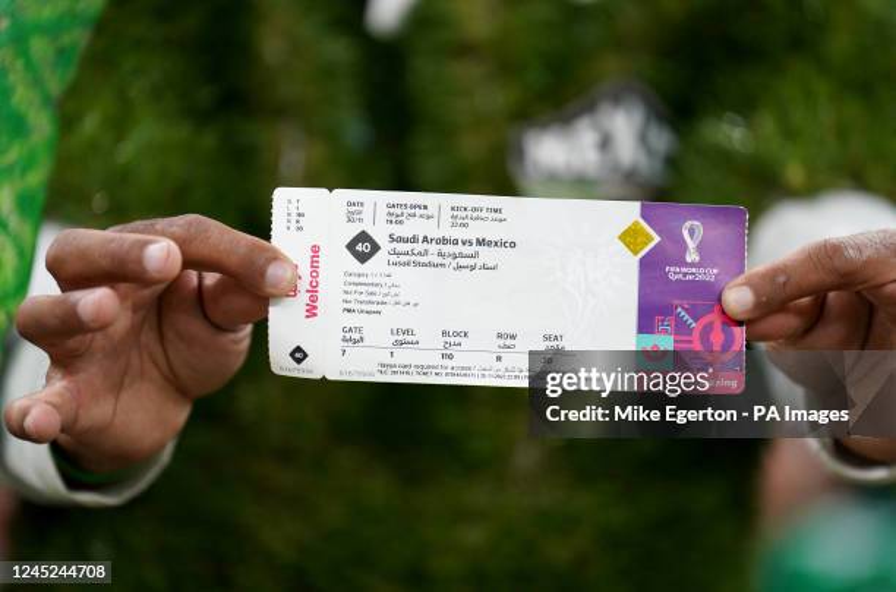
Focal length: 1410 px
The match ticket at (497, 285) — real length? (in inches) Round it. Format: JSON
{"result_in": 8}
Give the depth of the match ticket at (497, 285) relative to the camera. (in inches) Round it. Format: JSON
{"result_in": 24}
